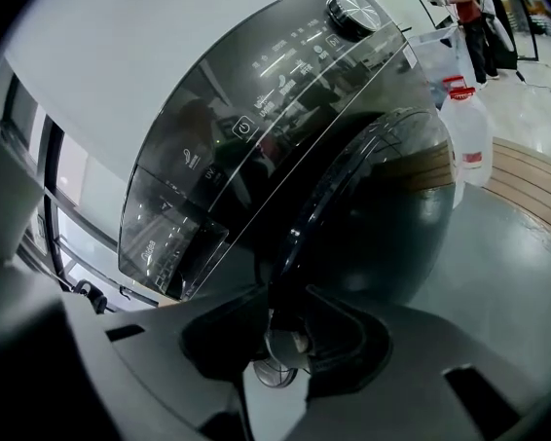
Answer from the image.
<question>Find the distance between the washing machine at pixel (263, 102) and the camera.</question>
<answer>Roughly 104 mm from the viewpoint.</answer>
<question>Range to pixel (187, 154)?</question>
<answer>Approximately 113 mm.</answer>
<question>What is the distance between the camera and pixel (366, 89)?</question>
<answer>It's about 109 mm away.</answer>
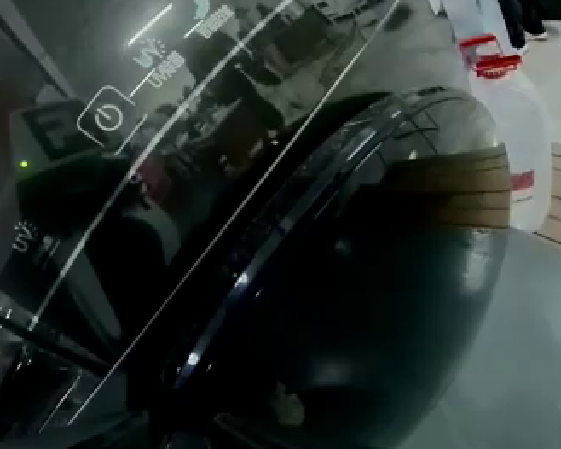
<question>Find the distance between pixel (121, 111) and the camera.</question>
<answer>Roughly 72 mm from the viewpoint.</answer>
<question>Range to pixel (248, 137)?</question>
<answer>Approximately 100 mm.</answer>
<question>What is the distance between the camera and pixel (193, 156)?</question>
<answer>It's about 88 mm away.</answer>
